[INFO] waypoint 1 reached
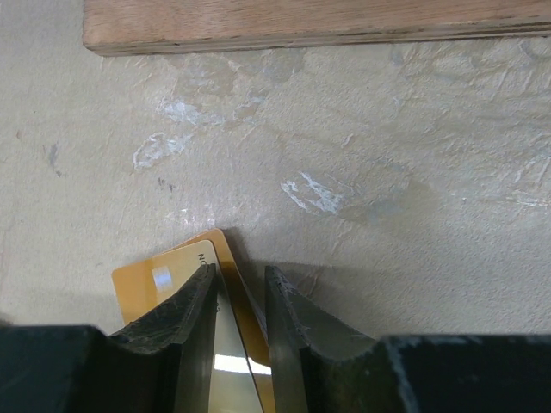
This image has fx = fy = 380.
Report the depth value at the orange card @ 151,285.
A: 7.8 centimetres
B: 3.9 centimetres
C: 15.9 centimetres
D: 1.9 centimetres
C
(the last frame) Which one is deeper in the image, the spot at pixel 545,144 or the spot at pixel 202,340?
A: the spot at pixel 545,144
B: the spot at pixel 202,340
A
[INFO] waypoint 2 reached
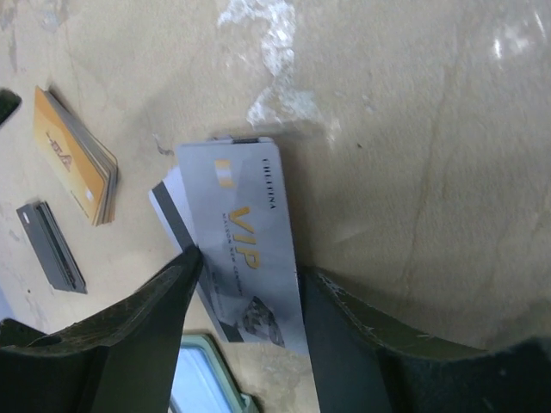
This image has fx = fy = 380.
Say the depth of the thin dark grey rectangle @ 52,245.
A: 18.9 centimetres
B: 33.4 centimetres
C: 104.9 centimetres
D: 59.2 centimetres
B
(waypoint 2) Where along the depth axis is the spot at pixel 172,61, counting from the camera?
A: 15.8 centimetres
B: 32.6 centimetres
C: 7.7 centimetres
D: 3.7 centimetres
A
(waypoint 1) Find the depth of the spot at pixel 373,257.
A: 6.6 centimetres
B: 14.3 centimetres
B
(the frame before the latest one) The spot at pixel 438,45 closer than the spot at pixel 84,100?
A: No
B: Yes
B
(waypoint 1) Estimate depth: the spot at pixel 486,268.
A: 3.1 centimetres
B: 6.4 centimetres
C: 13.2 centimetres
C
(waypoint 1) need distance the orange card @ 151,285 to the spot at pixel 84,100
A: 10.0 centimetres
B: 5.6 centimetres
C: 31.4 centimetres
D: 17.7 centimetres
A
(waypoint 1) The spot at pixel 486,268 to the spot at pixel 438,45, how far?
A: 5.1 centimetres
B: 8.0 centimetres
B
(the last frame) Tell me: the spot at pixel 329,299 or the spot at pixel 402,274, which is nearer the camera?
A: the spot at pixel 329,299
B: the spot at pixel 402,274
A
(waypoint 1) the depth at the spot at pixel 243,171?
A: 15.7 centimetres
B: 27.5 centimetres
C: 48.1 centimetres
A
